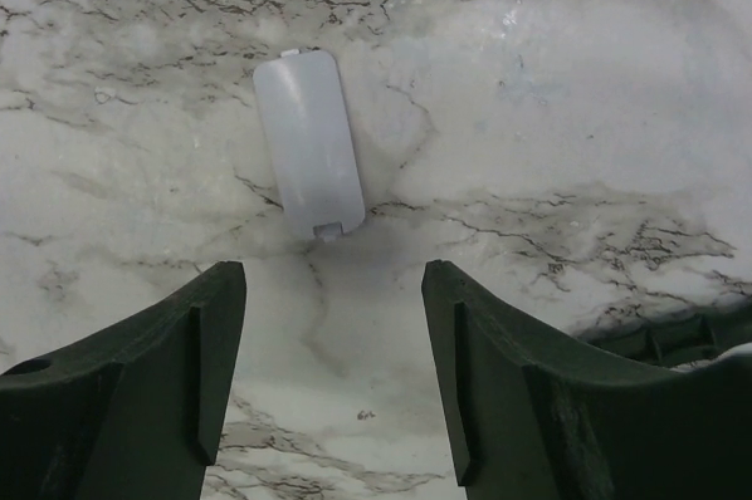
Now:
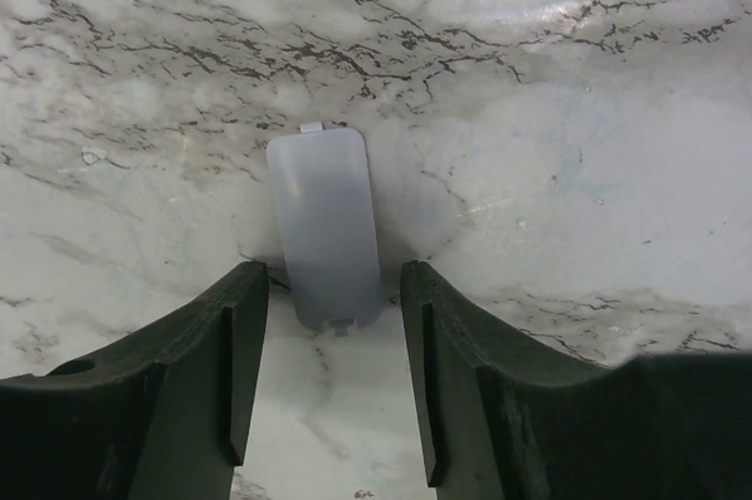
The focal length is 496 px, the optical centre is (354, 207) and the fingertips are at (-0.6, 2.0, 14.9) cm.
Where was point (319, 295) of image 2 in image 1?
[308, 206]
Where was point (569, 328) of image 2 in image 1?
[534, 226]
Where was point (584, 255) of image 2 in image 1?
[537, 154]
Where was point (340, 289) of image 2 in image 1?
[325, 198]
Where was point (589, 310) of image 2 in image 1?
[549, 207]
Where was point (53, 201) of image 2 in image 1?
[71, 140]
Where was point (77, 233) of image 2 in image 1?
[92, 168]
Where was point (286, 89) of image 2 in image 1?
[266, 22]
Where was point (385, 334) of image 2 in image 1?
[372, 245]
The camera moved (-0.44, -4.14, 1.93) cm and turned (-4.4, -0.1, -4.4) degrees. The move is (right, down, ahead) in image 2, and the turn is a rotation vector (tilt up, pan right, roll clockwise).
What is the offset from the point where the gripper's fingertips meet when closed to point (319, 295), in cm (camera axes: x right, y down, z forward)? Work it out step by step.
In image 1: (308, 206)
Lens distortion: small
Without the rotation = (308, 206) rotated by (4.4, 0.1, 4.4) degrees = (310, 164)
Shift in y = 164 − 295 = -131 px
Pixels from centre = 164 − 207 = -43 px
Depth = (focal length × move down − pixels from centre × move ahead) ÷ shift = (496 × (-4.14) − (-43) × 1.93) ÷ (-131) = (-2053.44 − (-82.99)) ÷ (-131) = -1970.45 ÷ (-131) = 15.0 cm
Right of the camera = (x − centre x) × depth ÷ focal length = (319 − 354) × 15.0 ÷ 496 = -1.1 cm
Down from the camera = (y − centre y) × depth ÷ focal length = (295 − 207) × 15.0 ÷ 496 = 2.7 cm
From the fingertips = (right, down, depth) − fingertips = (-1.1, 2.7, 15.0) − (-0.6, 2.0, 14.9) = (-0.5, 0.7, 0.1) cm
Between the fingers? yes
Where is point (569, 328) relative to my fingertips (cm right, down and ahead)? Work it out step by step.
In image 1: (534, 226)
Lens distortion: small
Without the rotation = (534, 226) rotated by (4.4, 0.1, 4.4) degrees = (534, 202)
Shift in y = 202 − 328 = -126 px
Pixels from centre = 202 − 207 = -5 px
Depth = (focal length × move down − pixels from centre × move ahead) ÷ shift = (496 × (-4.14) − (-5) × 1.93) ÷ (-126) = (-2053.44 − (-9.65)) ÷ (-126) = -2043.79 ÷ (-126) = 16.2 cm
Right of the camera = (x − centre x) × depth ÷ focal length = (569 − 354) × 16.2 ÷ 496 = 7.0 cm
Down from the camera = (y − centre y) × depth ÷ focal length = (328 − 207) × 16.2 ÷ 496 = 4.0 cm
From the fingertips = (right, down, depth) − fingertips = (7.0, 4.0, 16.2) − (-0.6, 2.0, 14.9) = (7.6, 2.0, 1.3) cm
Between the fingers? no
